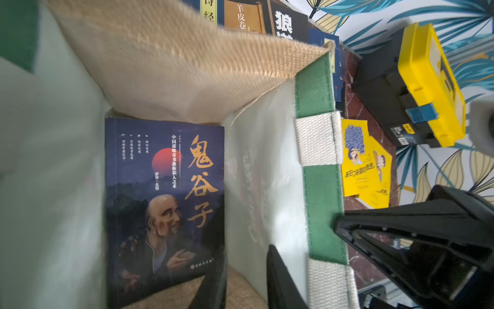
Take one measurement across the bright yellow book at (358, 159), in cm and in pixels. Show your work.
True size ≈ 20.8 cm
Endpoints: (355, 120), (362, 192)
Size in pixels = √((362 − 355)² + (192 − 120)²) = 72 px
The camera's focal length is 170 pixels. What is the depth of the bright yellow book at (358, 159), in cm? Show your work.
Depth = focal length × true size ÷ size in pixels = 170 × 20.8 ÷ 72 = 49.1 cm
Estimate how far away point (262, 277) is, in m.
0.197
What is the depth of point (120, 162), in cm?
20.3
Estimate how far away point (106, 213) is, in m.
0.195
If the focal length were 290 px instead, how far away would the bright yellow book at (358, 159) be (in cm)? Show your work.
Depth = focal length × true size ÷ size in pixels = 290 × 20.8 ÷ 72 = 83.8 cm
